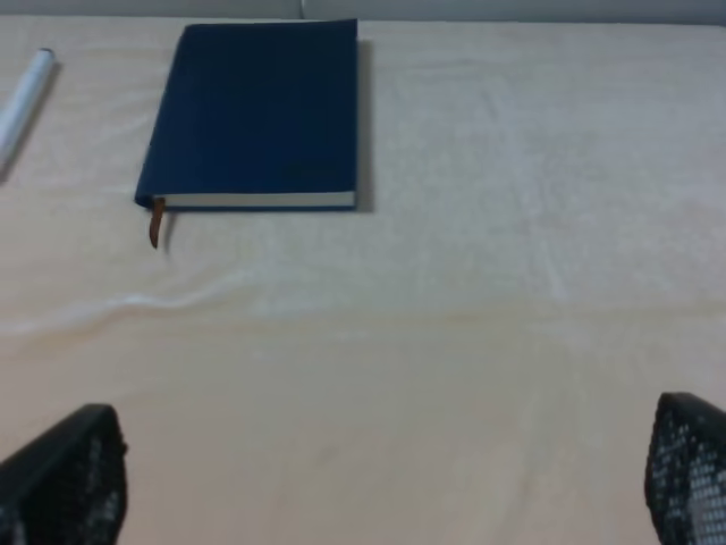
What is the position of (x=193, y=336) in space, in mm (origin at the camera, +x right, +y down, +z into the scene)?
(-105, 38, 431)

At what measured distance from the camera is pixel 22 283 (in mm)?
458

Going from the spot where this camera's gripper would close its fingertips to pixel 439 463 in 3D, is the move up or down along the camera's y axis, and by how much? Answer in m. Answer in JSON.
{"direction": "down", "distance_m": 0.072}

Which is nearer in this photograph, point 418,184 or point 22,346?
point 22,346

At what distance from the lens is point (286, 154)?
0.505 meters

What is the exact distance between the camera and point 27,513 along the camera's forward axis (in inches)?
3.42

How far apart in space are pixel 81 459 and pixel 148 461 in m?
0.300

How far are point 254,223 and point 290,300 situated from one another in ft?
0.245

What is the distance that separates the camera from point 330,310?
1.449ft

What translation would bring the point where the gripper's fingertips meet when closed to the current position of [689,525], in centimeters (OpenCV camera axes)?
(4.7, 0.8, -1.1)

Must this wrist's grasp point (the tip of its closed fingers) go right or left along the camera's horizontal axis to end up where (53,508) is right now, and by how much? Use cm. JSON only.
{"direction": "left", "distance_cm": 4.6}

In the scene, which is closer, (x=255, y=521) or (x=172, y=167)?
(x=255, y=521)

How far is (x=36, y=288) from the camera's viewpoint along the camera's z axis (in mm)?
454

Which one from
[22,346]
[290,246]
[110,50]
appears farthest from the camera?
[110,50]

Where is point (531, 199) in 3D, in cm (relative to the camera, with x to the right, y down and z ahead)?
(12.5, -5.7, 50.1)

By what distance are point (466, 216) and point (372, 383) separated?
0.498ft

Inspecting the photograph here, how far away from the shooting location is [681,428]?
0.359ft

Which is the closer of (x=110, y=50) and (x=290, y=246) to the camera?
(x=290, y=246)

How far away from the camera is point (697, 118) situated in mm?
555

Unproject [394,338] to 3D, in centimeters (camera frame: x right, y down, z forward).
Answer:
(2.1, 3.9, 42.7)

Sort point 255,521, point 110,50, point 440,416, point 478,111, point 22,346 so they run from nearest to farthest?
point 255,521 < point 440,416 < point 22,346 < point 478,111 < point 110,50

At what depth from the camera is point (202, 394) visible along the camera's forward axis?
1.332 feet

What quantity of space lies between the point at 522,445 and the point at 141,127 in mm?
380

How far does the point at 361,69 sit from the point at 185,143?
17.7cm

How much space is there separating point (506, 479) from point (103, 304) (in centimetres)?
27.2

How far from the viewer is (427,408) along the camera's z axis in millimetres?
398

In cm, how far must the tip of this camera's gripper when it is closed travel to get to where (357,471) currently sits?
26.7
